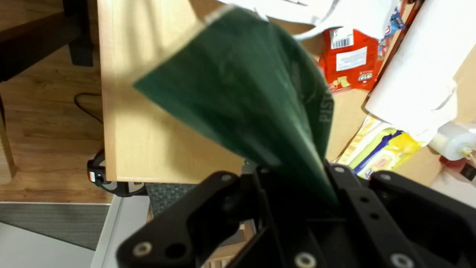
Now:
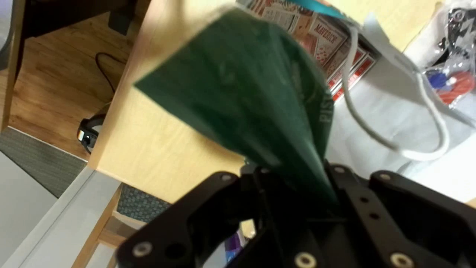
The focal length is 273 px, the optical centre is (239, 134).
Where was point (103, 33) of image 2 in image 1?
[71, 74]
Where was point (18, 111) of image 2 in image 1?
[25, 184]
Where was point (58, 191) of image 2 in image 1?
[94, 244]
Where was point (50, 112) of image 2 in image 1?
[55, 172]
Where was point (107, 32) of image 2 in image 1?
[75, 72]
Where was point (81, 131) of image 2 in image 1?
[91, 172]
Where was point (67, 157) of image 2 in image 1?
[89, 208]
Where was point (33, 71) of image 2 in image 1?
[23, 139]
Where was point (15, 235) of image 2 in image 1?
out of view
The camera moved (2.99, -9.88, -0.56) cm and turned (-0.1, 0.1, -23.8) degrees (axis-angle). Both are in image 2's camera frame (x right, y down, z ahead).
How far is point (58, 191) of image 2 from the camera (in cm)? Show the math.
In image 1: (94, 244)
Lens distortion: small
Without the rotation = (94, 244) rotated by (0.1, -0.1, 23.8) degrees = (61, 176)
Shift in y = 176 − 191 = -15 px
Pixels from centre = 176 − 134 = 42 px
Depth = (focal length × move down − pixels from centre × move ahead) ÷ shift = (273 × (-9.88) − 42 × (-0.56)) ÷ (-15) = (-2697.24 − (-23.52)) ÷ (-15) = -2673.72 ÷ (-15) = 178.2 cm
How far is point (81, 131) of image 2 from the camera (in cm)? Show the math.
In image 1: (91, 172)
Lens distortion: small
Without the rotation = (91, 172) rotated by (0.1, -0.1, 23.8) degrees = (88, 108)
Shift in y = 108 − 131 = -23 px
Pixels from centre = 108 − 134 = -26 px
Depth = (focal length × move down − pixels from centre × move ahead) ÷ shift = (273 × (-9.88) − (-26) × (-0.56)) ÷ (-23) = (-2697.24 − 14.56) ÷ (-23) = -2711.8 ÷ (-23) = 117.9 cm
